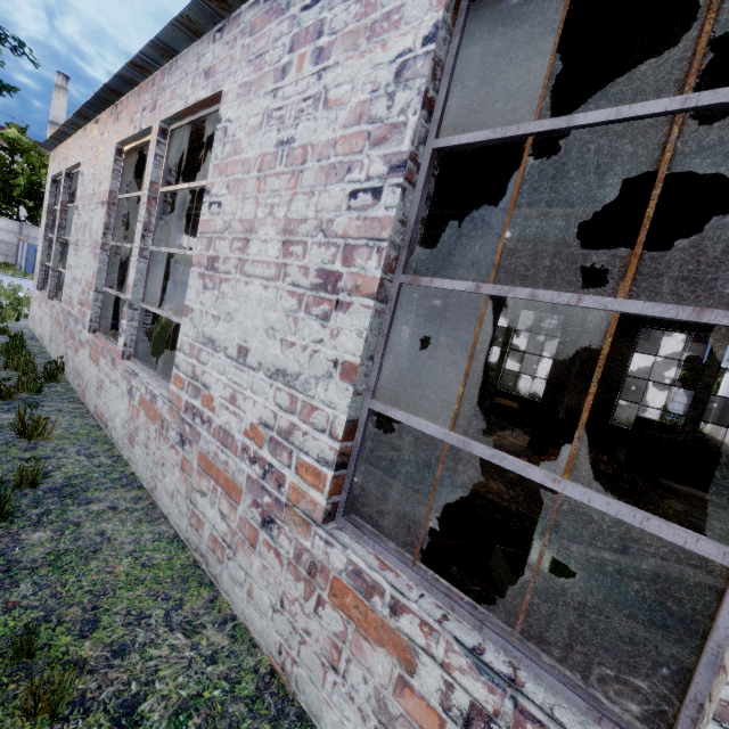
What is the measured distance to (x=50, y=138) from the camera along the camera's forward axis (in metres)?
9.06

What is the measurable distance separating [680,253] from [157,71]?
819 centimetres

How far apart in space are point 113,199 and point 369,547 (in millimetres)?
6956

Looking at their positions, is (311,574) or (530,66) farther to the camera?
(530,66)

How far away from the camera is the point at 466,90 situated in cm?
329

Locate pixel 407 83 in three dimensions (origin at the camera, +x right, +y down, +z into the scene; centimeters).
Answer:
(24, -159, 206)

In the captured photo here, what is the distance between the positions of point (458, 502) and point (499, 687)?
4.12 meters

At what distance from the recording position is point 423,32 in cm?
202

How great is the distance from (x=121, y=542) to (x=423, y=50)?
4325 millimetres

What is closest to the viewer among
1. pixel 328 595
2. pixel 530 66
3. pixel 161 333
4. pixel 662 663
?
pixel 328 595

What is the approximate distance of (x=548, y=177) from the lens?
14.4 feet

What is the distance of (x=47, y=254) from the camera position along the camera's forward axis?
10320mm

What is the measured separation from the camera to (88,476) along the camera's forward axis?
4.10 meters

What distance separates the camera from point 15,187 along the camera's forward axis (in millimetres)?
28484

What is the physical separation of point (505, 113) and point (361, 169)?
2286 mm

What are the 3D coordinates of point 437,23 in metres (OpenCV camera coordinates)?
(0.39, -1.83, 1.96)

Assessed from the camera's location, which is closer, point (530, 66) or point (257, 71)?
point (530, 66)

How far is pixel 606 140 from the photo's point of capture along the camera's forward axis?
3.47m

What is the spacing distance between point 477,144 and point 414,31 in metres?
0.80

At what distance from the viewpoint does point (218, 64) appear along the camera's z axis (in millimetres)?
3678

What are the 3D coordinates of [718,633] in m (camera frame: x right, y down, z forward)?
(1.17, 0.89, 1.20)

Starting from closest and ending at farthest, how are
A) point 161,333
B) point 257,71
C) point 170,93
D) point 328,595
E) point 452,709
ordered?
point 452,709, point 328,595, point 257,71, point 170,93, point 161,333

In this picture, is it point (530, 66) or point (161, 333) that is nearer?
point (530, 66)
